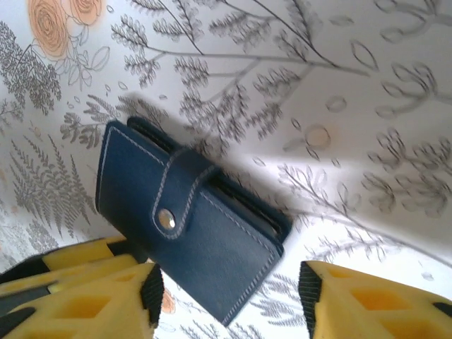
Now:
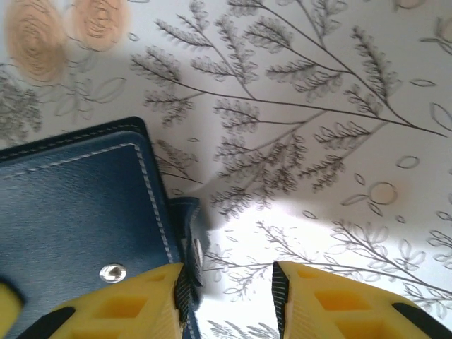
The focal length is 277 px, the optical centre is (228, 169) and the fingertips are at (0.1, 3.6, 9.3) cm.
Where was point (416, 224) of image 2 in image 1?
[350, 168]
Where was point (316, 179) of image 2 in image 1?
[259, 126]
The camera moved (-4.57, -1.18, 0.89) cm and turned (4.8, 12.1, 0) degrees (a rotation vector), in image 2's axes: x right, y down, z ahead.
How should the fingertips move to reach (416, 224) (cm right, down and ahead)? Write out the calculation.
In image 1: (350, 168)
Lens distortion: small
Without the rotation = (350, 168) rotated by (-4.8, -12.1, 0) degrees = (285, 191)
Disparity in x = 285 − 416 = -131 px
Pixels from centre = 285 − 228 = 57 px
Depth = (focal length × move right − pixels from centre × move ahead) / disparity = (277 × (-4.57) − 57 × 0.89) / (-131) = (-1265.89 − 50.73) / (-131) = -1316.62 / (-131) = 10.1 cm
Right of the camera ≈ 7.0 cm
Down from the camera ≈ 2.1 cm
From the fingertips = (right, down, depth) − fingertips = (7.0, 2.1, 10.1) − (0.1, 3.6, 9.3) = (6.9, -1.5, 0.8) cm
If I closed now, would that point be between the fingertips? no
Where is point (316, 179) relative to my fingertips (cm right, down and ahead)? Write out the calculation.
In image 1: (259, 126)
Lens distortion: small
Without the rotation = (259, 126) rotated by (-4.8, -12.1, 0) degrees = (200, 150)
Disparity in x = 200 − 316 = -116 px
Pixels from centre = 200 − 228 = -28 px
Depth = (focal length × move right − pixels from centre × move ahead) / disparity = (277 × (-4.57) − (-28) × 0.89) / (-116) = (-1265.89 − (-24.92)) / (-116) = -1240.97 / (-116) = 10.7 cm
Right of the camera = (x − centre x) × depth / focal length = (316 − 228) × 10.7 / 277 = 3.4 cm
Down from the camera = (y − centre y) × depth / focal length = (179 − 169) × 10.7 / 277 = 0.4 cm
From the fingertips = (right, down, depth) − fingertips = (3.4, 0.4, 10.7) − (0.1, 3.6, 9.3) = (3.3, -3.2, 1.4) cm
If I closed now, would that point be between the fingertips? no
